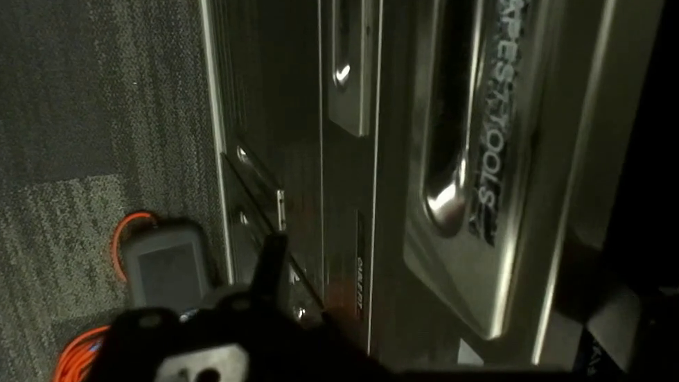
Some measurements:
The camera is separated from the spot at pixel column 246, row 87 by 0.63 meters.
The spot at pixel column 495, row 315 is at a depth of 0.18 meters.
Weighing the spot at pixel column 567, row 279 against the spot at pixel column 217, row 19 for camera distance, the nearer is the spot at pixel column 567, row 279.
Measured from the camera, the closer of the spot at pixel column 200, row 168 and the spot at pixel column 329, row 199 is the spot at pixel column 329, row 199.
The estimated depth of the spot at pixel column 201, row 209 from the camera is 1.03 meters.
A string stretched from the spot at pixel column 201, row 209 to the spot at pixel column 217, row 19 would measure 0.44 meters.
